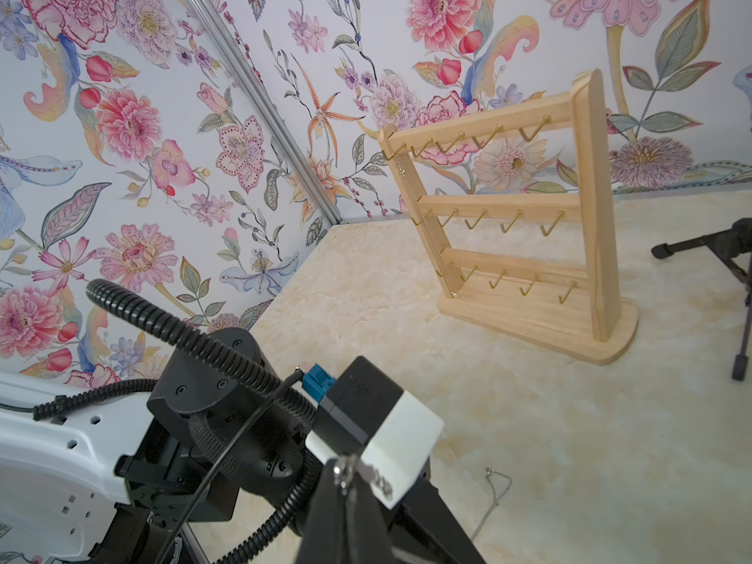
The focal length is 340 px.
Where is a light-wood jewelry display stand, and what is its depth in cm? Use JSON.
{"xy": [553, 304], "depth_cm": 44.2}
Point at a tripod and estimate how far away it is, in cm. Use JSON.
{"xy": [734, 241], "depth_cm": 30.6}
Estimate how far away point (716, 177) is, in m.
0.464
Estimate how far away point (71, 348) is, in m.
0.669
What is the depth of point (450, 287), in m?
0.534
